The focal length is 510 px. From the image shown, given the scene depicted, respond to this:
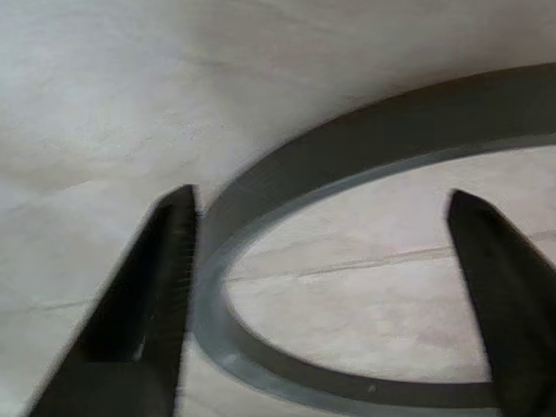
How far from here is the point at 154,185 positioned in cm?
19.8

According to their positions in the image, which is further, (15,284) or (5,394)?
(5,394)

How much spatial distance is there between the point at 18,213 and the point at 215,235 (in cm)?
9.2

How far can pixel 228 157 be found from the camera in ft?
0.610

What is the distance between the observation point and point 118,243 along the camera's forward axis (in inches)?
9.03

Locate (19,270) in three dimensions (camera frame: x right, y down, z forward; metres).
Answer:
(-0.129, 0.031, 0.252)

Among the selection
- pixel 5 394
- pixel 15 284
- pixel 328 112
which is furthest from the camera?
pixel 5 394

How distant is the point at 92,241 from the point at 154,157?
6.6 cm

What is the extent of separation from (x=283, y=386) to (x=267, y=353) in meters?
0.026

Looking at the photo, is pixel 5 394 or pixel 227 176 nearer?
pixel 227 176

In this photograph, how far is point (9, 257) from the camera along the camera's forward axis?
24.5cm

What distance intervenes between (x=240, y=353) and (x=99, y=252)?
0.294 feet

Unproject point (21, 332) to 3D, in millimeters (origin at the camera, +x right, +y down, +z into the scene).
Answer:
(-155, 75, 304)

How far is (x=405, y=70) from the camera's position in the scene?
152 mm

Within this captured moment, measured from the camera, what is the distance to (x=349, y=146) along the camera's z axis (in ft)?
0.525

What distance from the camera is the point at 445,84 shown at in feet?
0.509

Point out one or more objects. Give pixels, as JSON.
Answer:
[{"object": "ring", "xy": [486, 106]}]

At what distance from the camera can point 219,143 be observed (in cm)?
18.0
